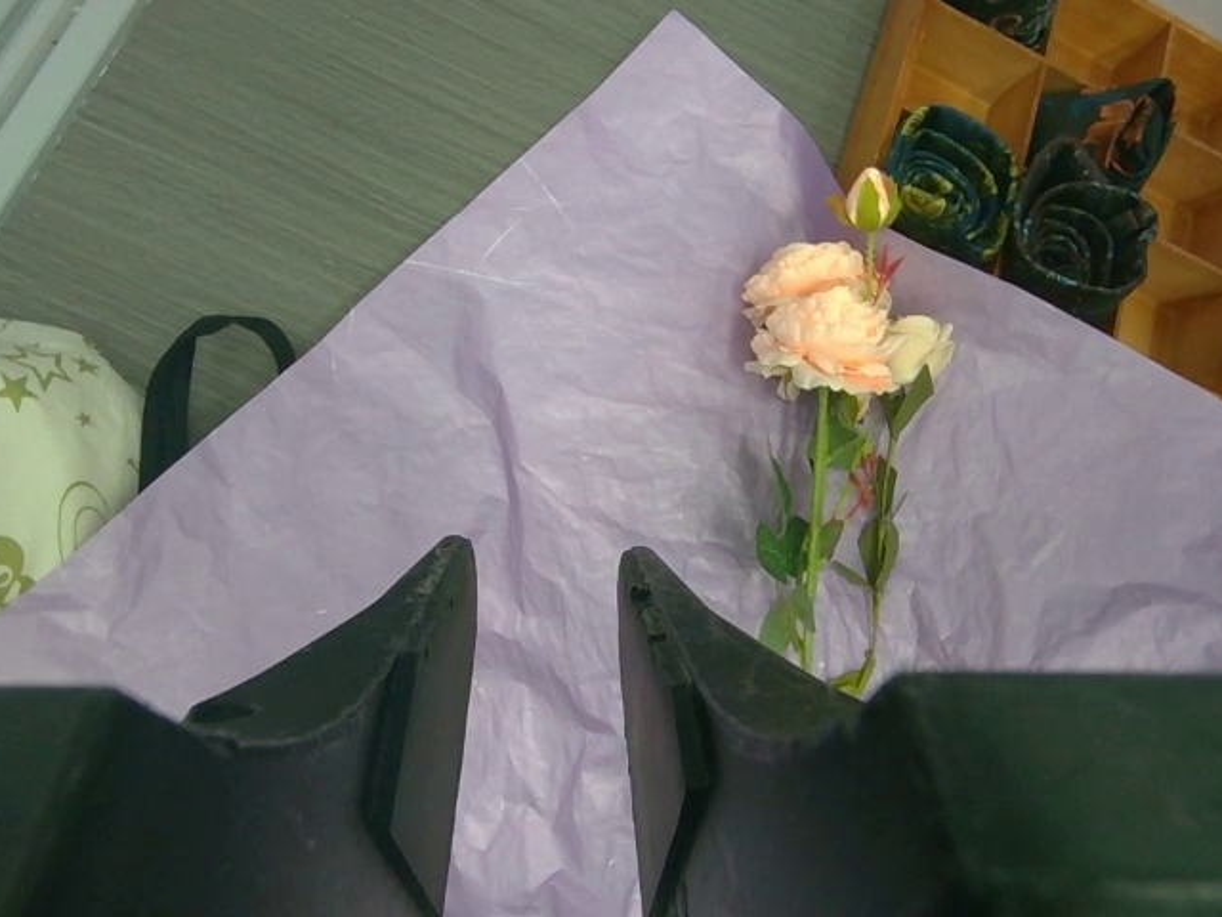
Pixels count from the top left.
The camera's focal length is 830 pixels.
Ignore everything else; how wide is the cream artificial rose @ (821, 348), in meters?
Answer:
0.045
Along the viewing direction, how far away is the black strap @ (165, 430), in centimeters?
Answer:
34.5
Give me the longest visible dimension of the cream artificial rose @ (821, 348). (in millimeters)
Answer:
65
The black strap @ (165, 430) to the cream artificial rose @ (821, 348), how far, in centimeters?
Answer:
29.9
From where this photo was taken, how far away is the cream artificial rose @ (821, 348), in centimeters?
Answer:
39.5
